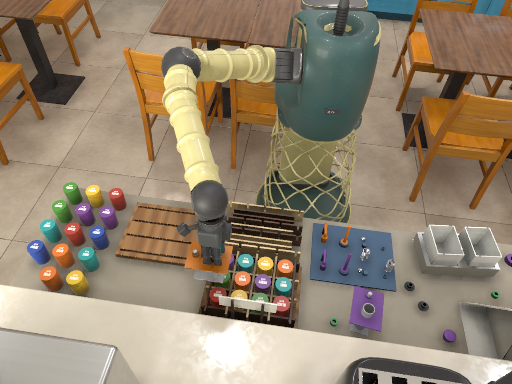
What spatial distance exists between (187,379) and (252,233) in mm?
517

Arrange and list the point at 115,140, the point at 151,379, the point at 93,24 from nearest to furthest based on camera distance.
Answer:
the point at 151,379, the point at 115,140, the point at 93,24

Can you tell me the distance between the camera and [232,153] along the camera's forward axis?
2661 mm

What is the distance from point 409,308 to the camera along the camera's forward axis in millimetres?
1272

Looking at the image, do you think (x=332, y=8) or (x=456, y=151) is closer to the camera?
(x=332, y=8)

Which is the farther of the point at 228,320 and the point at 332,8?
the point at 332,8

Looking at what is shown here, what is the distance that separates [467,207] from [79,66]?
323.5cm

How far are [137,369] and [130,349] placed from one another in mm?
57

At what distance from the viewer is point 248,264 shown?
1248 mm

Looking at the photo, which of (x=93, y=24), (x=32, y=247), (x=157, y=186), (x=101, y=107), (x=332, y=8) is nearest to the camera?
(x=32, y=247)

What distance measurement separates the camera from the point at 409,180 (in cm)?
273.1

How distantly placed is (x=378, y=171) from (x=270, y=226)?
5.248 feet

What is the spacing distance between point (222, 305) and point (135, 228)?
44.2 centimetres

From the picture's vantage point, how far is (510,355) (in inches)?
46.57

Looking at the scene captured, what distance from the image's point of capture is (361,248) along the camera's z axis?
1403mm

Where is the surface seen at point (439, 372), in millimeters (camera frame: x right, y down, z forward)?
(394, 387, 868)

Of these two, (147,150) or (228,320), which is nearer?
(228,320)

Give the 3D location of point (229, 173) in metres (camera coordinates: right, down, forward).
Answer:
(-0.178, -0.124, 2.720)

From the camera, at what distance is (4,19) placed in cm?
397.1

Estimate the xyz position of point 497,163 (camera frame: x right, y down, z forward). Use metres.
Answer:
(1.391, -0.164, 2.330)

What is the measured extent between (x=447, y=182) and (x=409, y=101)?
2.924ft

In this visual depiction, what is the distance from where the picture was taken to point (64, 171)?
2.684 meters

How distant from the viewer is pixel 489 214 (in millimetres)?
2561
